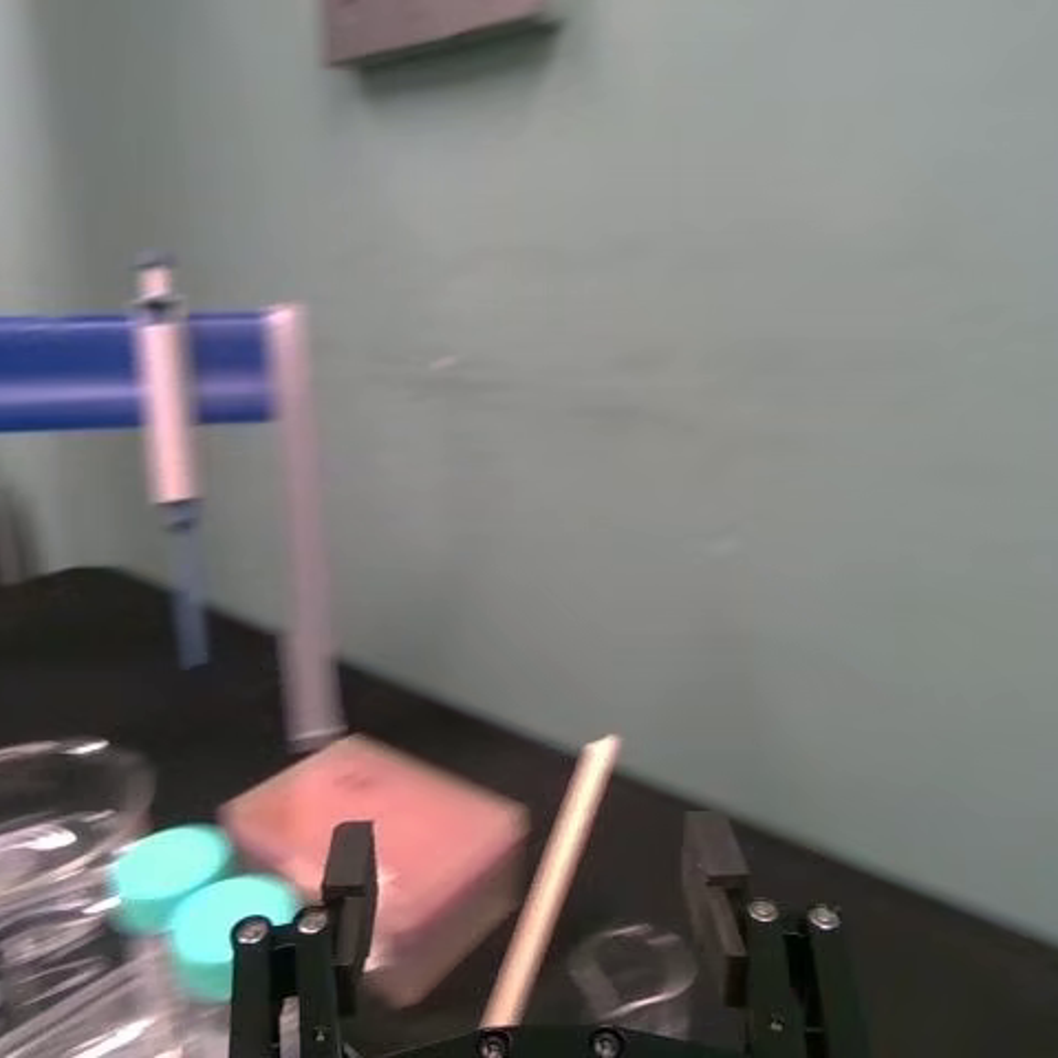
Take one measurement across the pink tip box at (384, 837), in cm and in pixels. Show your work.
Physical span: about 12.3 cm
Opposite edges: (304, 761), (486, 934)
Apparent span = sqrt((486 - 304)^2 + (934 - 761)^2) = 251 px
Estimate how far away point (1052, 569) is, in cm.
60.1
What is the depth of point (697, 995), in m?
0.37
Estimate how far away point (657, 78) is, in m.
0.69
